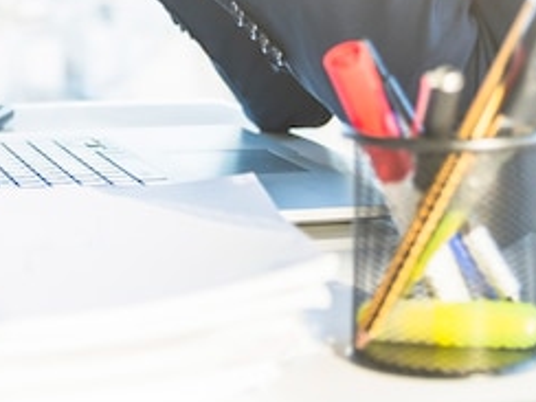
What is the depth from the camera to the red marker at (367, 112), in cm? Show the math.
Edge pixels: (341, 43), (399, 182)
True size across the line of sight ~ 6.2 cm
Size in pixels = sqrt((399 - 341)**2 + (182 - 43)**2) = 151 px
Focal length ~ 1670 px
Distance = focal length * true size / size in pixels = 1670 * 6.2 / 151 = 68.6 cm
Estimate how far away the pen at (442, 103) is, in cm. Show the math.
Edge pixels: (445, 66), (432, 140)
True size across the line of sight ~ 3.0 cm
Size in pixels = sqrt((445 - 432)**2 + (140 - 66)**2) = 75 px
Distance = focal length * true size / size in pixels = 1670 * 3.0 / 75 = 66.8 cm
